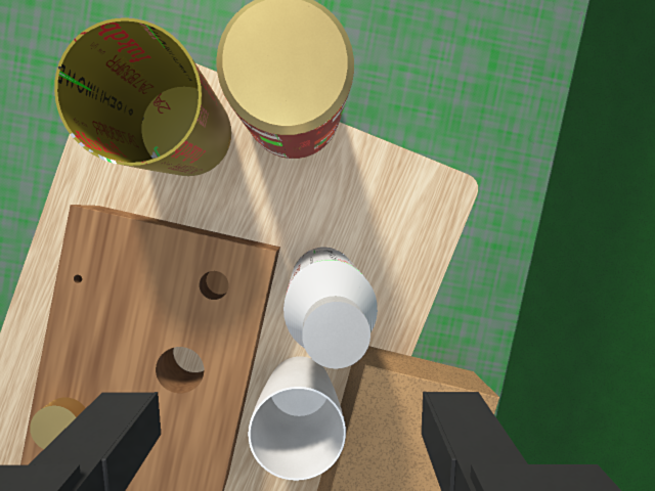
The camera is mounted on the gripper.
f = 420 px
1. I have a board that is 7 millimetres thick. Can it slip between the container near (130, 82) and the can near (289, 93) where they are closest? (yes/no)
Yes
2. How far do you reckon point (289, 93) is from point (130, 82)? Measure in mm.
130 millimetres
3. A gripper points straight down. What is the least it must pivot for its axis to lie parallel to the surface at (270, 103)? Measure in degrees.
90°
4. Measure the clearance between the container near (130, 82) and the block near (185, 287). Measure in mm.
36 millimetres
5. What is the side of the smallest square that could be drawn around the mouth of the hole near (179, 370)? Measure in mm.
34 millimetres
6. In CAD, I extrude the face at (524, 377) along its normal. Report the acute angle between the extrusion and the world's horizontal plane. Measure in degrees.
90°
